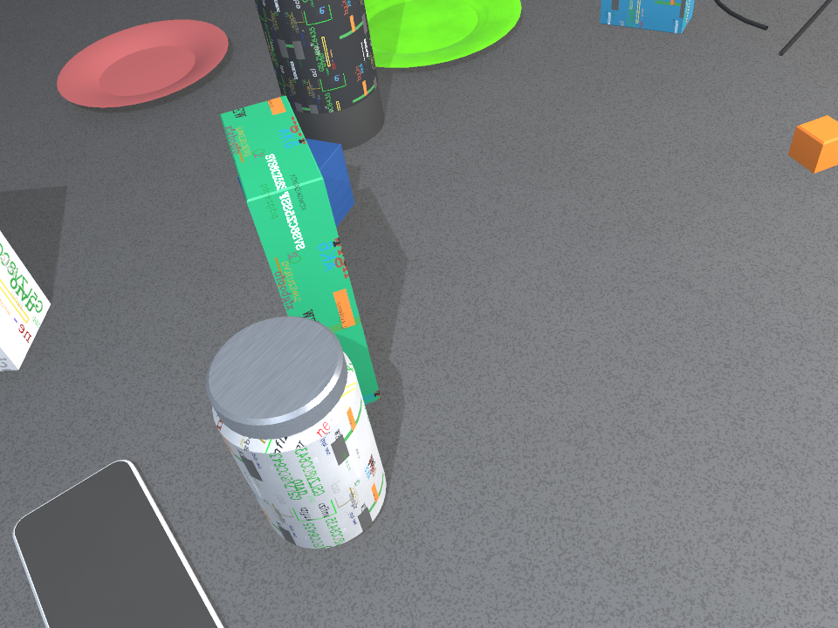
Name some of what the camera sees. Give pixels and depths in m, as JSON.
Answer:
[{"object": "jar", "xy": [298, 429], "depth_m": 0.333}]

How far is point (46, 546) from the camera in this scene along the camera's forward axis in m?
0.425

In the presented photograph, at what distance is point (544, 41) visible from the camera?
767 mm

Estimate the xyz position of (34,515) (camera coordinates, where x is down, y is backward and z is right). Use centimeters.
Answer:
(11.9, -44.0, -22.6)

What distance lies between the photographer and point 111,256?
0.611 meters

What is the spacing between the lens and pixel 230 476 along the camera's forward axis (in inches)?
17.78

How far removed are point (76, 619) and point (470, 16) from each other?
68.7 cm

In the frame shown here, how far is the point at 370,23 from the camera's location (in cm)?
83.3

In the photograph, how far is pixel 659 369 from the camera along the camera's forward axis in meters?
0.468

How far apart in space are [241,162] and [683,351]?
0.966ft

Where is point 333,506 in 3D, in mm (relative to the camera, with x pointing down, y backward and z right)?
(98, -379, -43)

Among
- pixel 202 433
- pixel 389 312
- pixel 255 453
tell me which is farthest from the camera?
pixel 389 312

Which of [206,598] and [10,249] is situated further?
[10,249]

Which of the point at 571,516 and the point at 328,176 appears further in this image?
the point at 328,176

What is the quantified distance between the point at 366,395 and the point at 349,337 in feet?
0.184

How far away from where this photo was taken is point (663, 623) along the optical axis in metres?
0.364

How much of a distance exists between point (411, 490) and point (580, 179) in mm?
307

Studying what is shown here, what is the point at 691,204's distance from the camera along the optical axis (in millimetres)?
569
